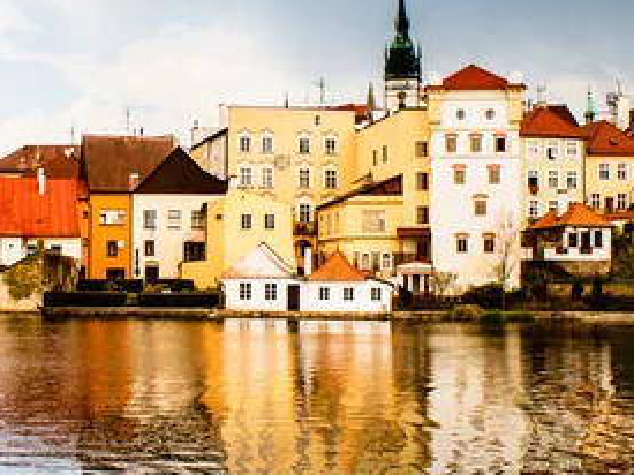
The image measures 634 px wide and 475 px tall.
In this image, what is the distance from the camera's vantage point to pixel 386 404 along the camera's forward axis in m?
25.9

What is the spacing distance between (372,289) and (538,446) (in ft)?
149

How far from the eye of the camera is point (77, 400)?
84.6ft

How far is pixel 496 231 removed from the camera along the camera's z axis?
77629 mm

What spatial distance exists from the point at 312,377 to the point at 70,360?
27.5ft

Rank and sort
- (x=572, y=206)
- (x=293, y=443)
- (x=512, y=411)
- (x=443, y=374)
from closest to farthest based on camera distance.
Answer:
(x=293, y=443) < (x=512, y=411) < (x=443, y=374) < (x=572, y=206)

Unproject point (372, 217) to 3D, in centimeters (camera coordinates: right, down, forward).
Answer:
(348, -126, 7902)

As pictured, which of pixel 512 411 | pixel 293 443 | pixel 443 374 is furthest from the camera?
pixel 443 374

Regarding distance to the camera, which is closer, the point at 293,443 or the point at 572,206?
the point at 293,443

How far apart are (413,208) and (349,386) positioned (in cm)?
5027

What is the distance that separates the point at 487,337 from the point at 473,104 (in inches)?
1127

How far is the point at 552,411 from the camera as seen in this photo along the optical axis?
25322mm

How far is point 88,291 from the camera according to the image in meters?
70.3

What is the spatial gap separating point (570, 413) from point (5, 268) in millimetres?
52859

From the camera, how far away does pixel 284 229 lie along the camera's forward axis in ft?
253

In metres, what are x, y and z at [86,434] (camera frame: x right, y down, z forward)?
(-3.93, 3.37, 20.74)

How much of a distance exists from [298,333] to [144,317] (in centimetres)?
1457

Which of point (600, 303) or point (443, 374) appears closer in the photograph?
point (443, 374)

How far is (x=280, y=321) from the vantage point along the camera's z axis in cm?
6257

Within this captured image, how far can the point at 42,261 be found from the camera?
70.1 meters

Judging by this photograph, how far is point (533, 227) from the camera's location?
80.3 meters

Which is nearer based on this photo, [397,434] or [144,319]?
[397,434]

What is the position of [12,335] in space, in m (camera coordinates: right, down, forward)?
(-12.34, 4.00, 48.95)
